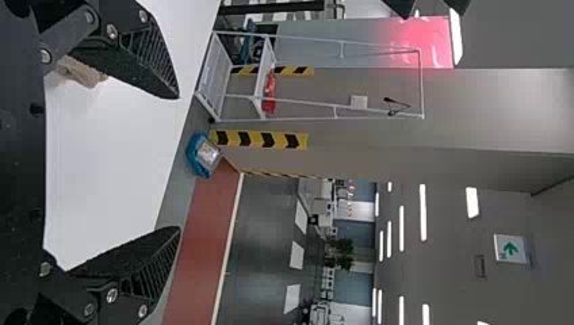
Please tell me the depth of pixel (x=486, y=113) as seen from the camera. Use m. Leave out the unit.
2.015
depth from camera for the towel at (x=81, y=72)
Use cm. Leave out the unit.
30.7
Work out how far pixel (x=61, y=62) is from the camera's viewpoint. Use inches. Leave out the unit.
11.6
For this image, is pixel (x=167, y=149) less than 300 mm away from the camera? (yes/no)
no
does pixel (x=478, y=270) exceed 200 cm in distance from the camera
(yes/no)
yes
